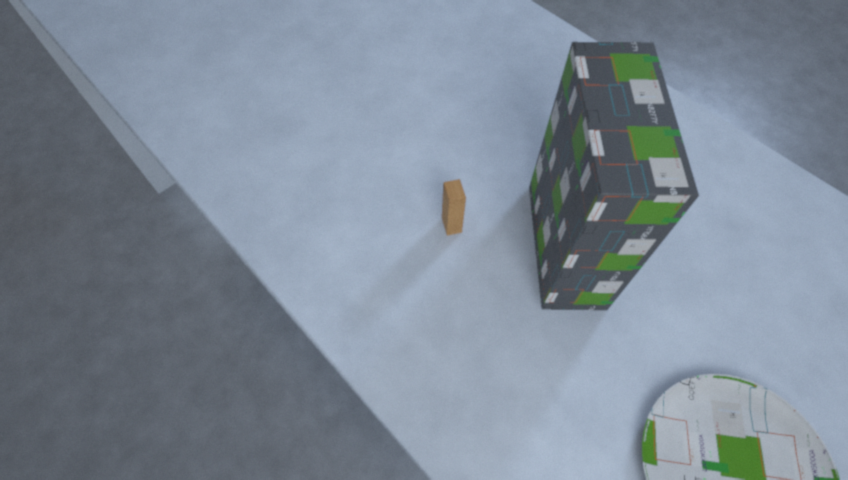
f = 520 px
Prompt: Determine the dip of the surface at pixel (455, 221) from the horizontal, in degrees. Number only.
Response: 90

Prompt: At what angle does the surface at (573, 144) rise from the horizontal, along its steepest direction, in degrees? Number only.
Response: 90

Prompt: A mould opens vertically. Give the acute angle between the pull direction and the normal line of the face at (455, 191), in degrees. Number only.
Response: 0

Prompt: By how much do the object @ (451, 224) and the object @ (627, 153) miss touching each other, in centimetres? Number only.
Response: 8.4

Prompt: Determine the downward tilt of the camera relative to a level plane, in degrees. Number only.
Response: 60

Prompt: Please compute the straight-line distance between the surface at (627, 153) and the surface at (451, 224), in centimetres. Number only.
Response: 23.8

